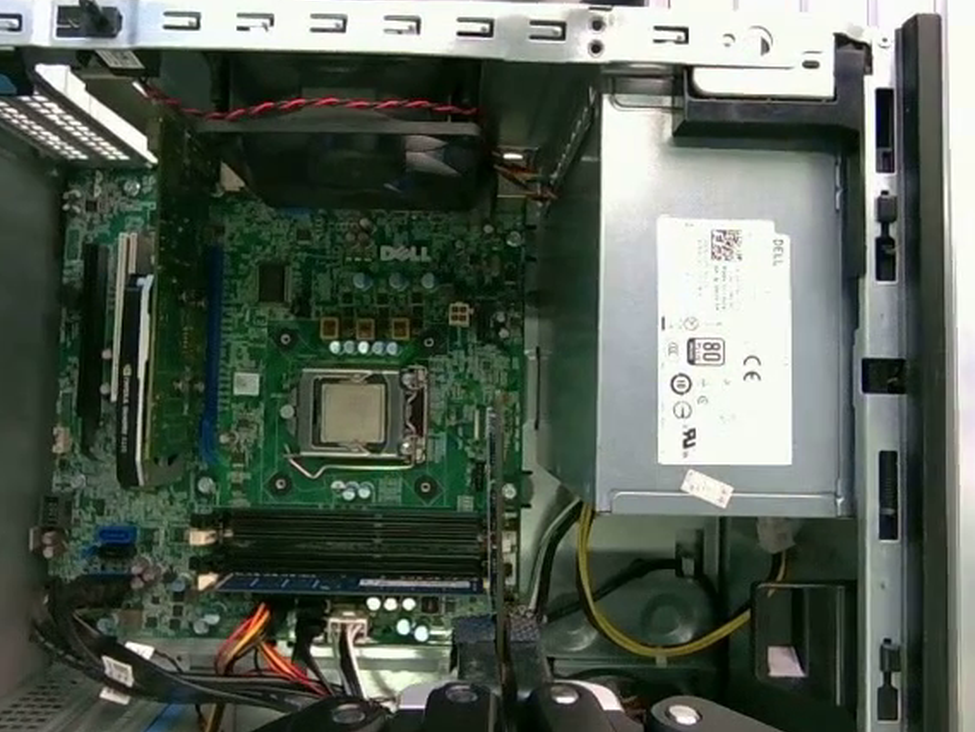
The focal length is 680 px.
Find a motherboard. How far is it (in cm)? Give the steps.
Pixel: (290, 402)
Edges: (61, 377), (521, 418)
Size in the image = √((521 − 61)² + (418 − 377)²) = 462 px
Physical size ≈ 24.1 cm
Distance from the camera = focal length × physical size / size in the image = 680 × 24.1 / 462 = 35.5 cm
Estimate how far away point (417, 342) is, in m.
0.354
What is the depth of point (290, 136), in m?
0.231
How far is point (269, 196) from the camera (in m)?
0.283
